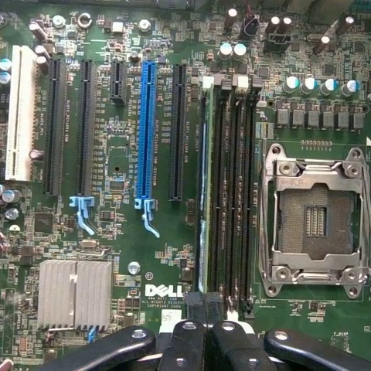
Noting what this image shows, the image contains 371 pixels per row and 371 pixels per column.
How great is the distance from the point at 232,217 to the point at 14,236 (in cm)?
14.7

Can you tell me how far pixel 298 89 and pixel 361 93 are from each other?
4.5 centimetres

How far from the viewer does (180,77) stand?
204mm

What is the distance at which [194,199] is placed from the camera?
8.18 inches

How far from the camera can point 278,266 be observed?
202 mm

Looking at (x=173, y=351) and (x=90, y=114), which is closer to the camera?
(x=173, y=351)

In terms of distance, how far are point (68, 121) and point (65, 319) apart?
131 mm

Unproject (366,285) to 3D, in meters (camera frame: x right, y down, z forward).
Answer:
(0.125, 0.069, 0.207)

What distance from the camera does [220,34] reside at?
213mm

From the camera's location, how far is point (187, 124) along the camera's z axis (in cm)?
21.0

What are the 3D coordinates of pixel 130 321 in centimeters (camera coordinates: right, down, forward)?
(-3.7, 9.1, 20.3)

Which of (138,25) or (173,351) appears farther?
(138,25)

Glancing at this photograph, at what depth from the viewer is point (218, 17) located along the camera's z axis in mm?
214

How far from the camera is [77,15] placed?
211 millimetres

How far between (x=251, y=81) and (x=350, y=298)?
0.164m

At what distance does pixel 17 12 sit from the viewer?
0.210m
